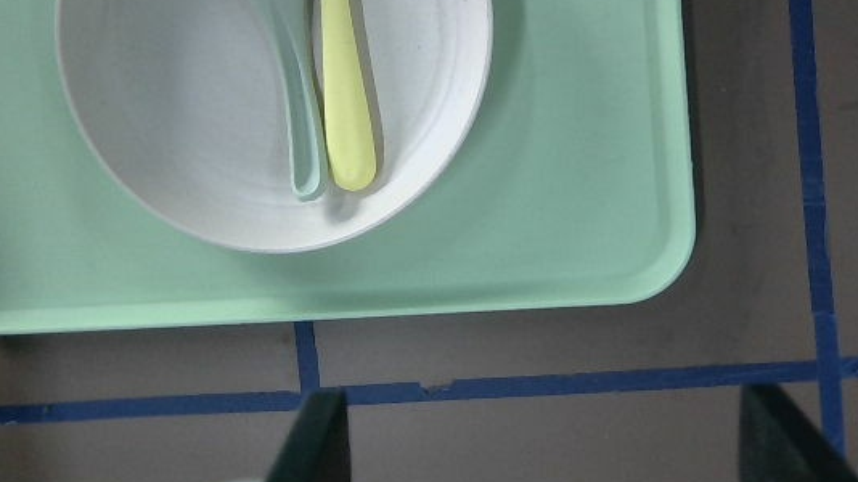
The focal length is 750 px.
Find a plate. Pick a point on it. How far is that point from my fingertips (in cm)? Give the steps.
Where the fingertips would meet: pixel (541, 414), depth ≈ 16.0 cm
Plate: pixel (166, 55), depth ≈ 35.5 cm
Ahead = object depth - fingertip depth = 35.5 - 16.0 = 19.5 cm
Right of the fingertips ≈ -16.4 cm
Down from the fingertips ≈ -10.1 cm
Distance = √(ahead² + right² + down²) = √(19.5² + (-16.4)² + (-10.1)²) = 27.4 cm
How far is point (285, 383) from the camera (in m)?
0.36
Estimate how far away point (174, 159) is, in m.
0.36
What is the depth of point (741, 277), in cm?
34.2
